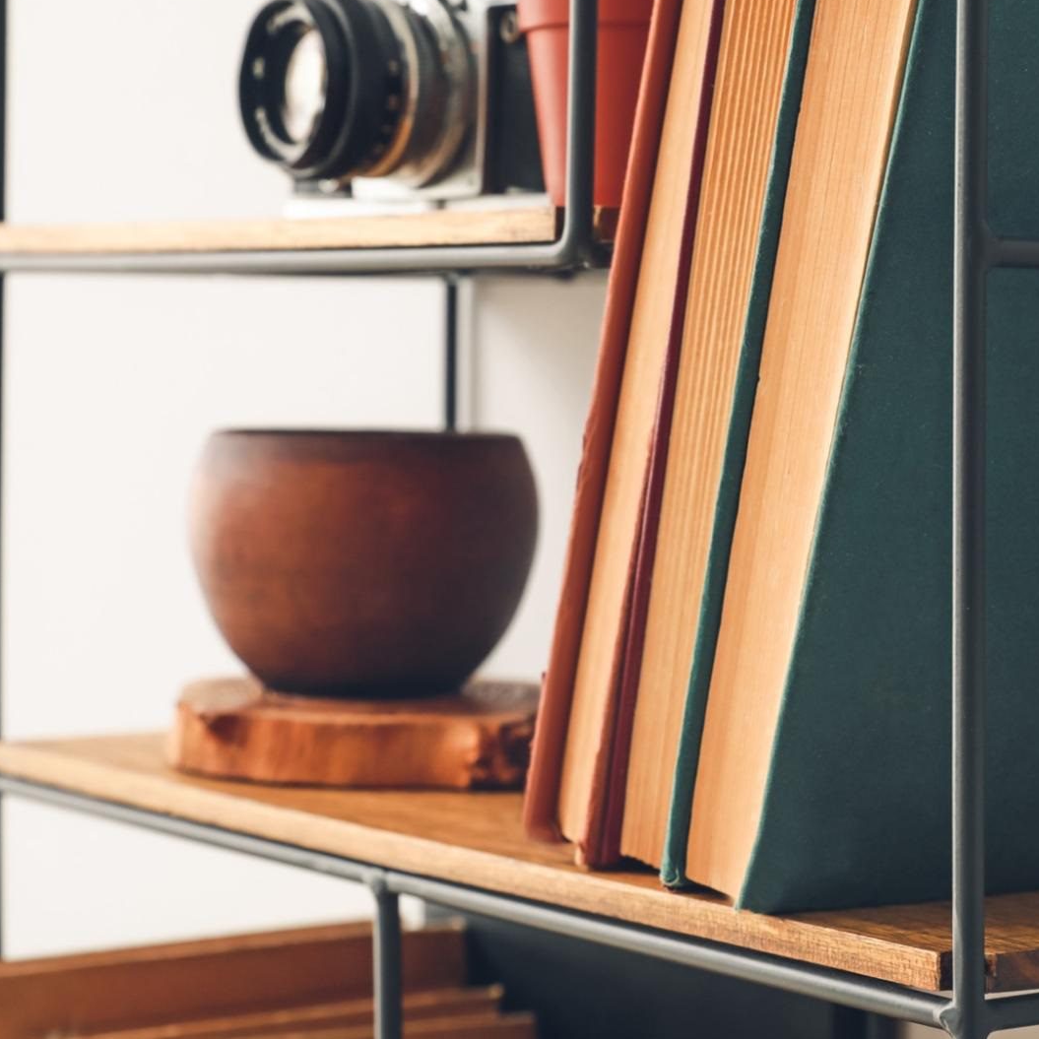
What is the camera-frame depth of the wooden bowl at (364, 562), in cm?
108.1
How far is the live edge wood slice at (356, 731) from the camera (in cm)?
105.9
